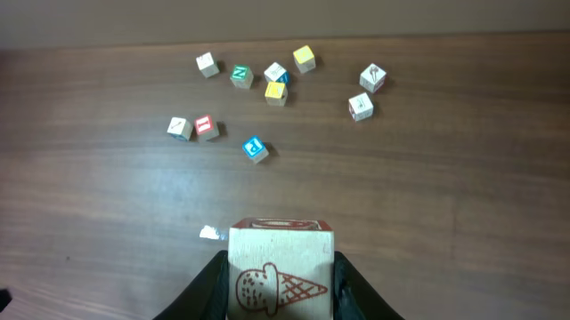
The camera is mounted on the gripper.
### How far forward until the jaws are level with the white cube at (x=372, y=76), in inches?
16.5 in from the fingertips.

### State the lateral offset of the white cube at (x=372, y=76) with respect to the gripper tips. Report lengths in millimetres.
Roughly 146 mm to the right.

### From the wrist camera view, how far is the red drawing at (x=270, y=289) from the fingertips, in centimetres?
1.1 cm away.

